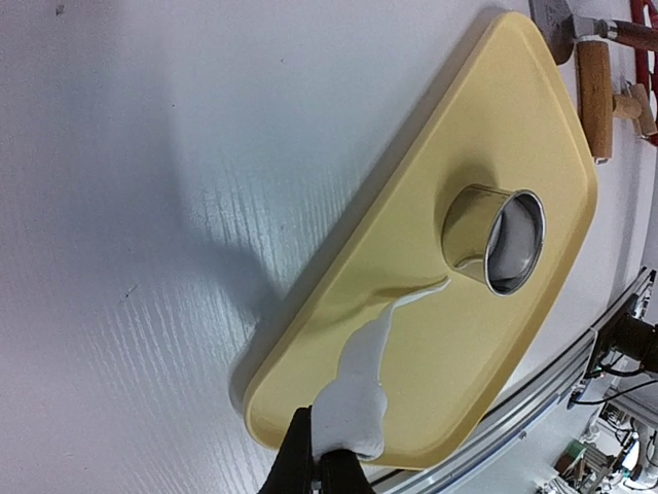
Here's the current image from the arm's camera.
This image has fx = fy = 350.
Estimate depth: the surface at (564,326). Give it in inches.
It's 13.0 in away.

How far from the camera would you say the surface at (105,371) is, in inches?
Depth: 5.2 in.

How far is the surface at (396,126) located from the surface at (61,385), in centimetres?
My estimate is 20.4 cm.

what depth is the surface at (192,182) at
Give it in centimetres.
The camera is 13.0 cm from the surface at (192,182).

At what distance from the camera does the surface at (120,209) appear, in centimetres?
Roughly 12.0 cm from the viewpoint.

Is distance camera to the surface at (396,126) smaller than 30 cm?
Yes.

